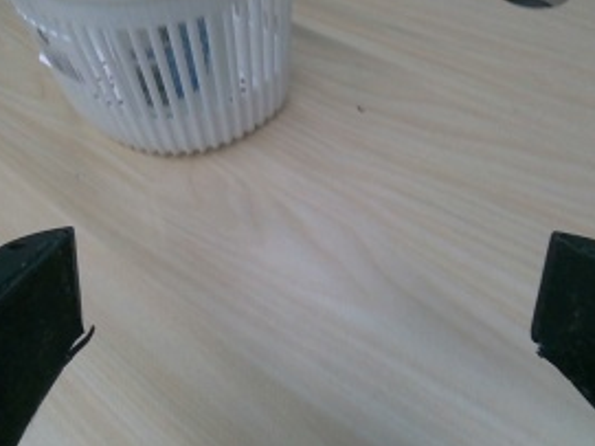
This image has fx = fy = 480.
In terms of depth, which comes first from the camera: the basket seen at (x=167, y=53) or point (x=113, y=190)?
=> The basket seen at (x=167, y=53)
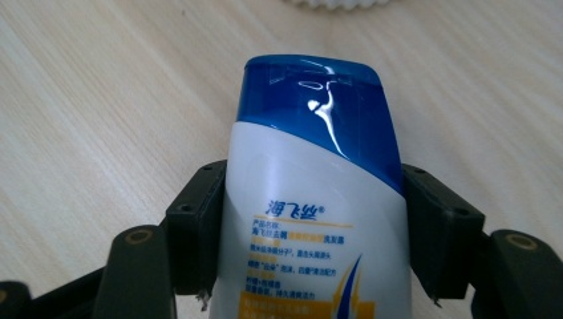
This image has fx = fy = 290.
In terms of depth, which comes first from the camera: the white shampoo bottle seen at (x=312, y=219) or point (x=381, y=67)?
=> The white shampoo bottle seen at (x=312, y=219)
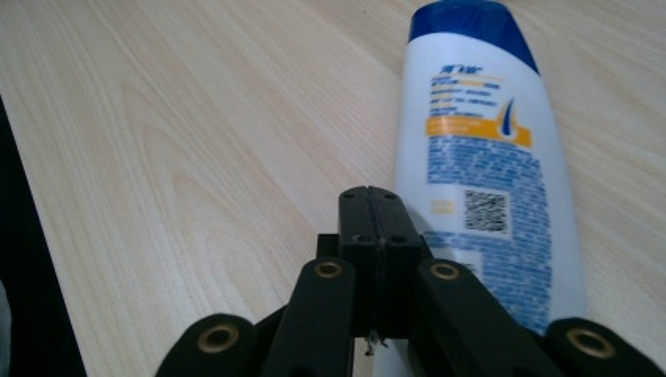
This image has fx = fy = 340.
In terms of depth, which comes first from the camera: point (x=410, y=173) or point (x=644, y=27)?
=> Point (x=410, y=173)
